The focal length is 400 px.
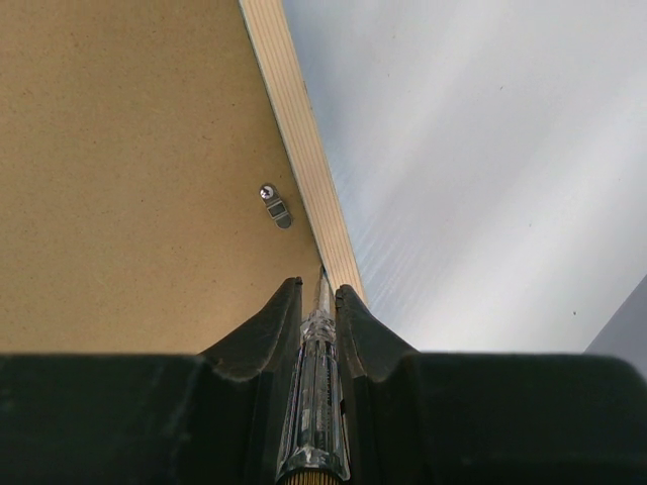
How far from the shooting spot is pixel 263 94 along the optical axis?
0.171 m

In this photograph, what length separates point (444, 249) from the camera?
0.711 ft

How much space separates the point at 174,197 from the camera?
178 millimetres

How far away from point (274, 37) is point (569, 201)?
0.605ft

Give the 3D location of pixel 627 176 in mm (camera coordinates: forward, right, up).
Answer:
(228, 176, 38)

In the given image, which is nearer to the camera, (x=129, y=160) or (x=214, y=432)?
(x=214, y=432)

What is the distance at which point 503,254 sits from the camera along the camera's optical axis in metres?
0.227

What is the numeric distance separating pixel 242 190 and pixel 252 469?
0.449ft

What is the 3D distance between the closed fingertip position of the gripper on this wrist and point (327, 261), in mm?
34

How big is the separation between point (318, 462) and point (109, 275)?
0.485 feet

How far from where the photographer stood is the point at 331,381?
100mm

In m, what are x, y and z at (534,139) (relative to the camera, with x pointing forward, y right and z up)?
(0.206, 0.110, 0.054)

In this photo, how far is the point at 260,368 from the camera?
0.070m

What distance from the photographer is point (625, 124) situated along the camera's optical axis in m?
0.216

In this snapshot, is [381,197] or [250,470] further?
[381,197]

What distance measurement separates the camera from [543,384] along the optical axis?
0.105 feet

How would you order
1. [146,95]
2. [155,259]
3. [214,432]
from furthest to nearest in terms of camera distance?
[155,259], [146,95], [214,432]

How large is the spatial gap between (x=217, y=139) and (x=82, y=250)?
0.258 feet

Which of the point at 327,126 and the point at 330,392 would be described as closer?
the point at 330,392

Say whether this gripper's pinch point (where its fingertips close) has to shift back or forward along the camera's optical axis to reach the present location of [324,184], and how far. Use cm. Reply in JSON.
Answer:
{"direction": "forward", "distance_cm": 2.2}

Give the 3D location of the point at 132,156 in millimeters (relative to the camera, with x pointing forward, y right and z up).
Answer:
(168, -82, 37)

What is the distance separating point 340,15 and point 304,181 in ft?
0.236

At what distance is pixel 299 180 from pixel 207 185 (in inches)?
1.71

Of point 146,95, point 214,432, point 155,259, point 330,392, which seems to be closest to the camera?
point 214,432

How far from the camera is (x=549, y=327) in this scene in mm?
255

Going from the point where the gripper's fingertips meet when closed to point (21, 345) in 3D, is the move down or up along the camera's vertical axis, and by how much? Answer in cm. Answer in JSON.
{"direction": "down", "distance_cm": 3.1}

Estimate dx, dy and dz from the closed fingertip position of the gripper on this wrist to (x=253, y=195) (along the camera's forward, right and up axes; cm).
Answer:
(3.6, -3.1, 4.0)
